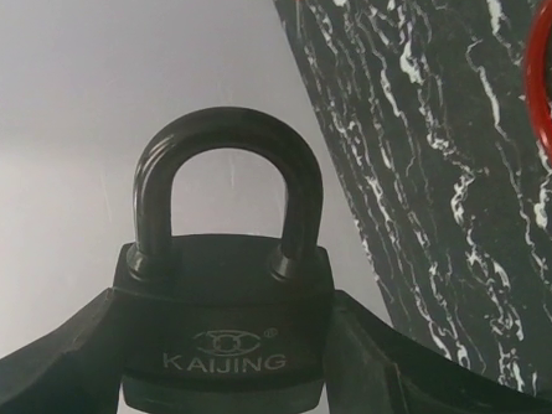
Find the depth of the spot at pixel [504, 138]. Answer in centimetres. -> 45.9 centimetres
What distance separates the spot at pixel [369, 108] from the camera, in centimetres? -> 64.3 centimetres
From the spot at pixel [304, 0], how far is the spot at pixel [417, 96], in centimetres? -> 24.3 centimetres
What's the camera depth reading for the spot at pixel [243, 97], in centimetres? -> 83.2 centimetres
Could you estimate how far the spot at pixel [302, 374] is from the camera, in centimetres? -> 13.7 centimetres
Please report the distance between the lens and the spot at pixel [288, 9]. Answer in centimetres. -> 76.3 centimetres
